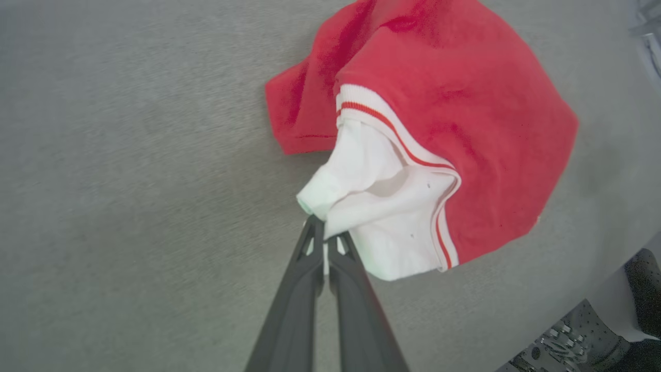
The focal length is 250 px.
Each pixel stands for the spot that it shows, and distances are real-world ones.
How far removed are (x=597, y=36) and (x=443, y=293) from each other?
481 mm

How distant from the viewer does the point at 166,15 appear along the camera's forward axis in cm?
22.8

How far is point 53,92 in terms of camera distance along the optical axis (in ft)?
0.64

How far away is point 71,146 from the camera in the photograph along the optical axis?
187 mm

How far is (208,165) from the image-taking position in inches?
7.96

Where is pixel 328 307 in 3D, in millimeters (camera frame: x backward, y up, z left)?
(-200, -87, 1)

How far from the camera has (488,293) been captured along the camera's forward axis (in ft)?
0.81

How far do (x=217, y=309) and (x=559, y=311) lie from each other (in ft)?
1.18

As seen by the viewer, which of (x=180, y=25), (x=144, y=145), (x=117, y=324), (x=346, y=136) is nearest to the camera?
(x=346, y=136)

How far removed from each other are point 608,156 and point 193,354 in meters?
0.52

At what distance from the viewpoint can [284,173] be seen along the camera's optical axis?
0.21 meters

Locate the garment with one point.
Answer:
(444, 104)

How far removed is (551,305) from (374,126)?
1.040 feet

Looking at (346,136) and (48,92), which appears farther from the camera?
(48,92)

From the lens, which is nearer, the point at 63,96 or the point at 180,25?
the point at 63,96

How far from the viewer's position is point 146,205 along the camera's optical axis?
18.8 cm

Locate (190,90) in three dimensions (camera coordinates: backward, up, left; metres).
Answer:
(-0.212, 0.092, 0.118)

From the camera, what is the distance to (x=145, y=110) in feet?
0.66
